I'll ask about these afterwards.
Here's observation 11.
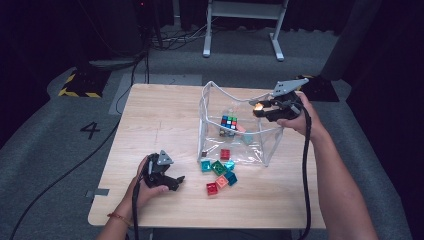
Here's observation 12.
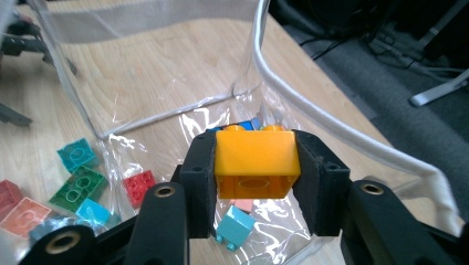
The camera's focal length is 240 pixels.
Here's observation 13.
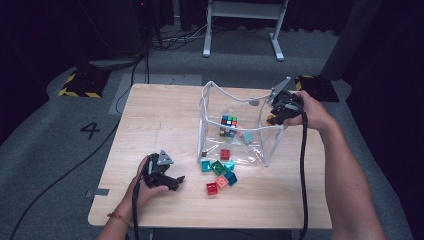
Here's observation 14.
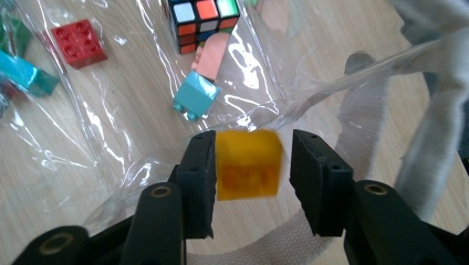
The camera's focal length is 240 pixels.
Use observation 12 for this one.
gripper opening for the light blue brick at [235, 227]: 3.2 centimeters.
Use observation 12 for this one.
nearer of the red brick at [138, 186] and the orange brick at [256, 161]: The orange brick.
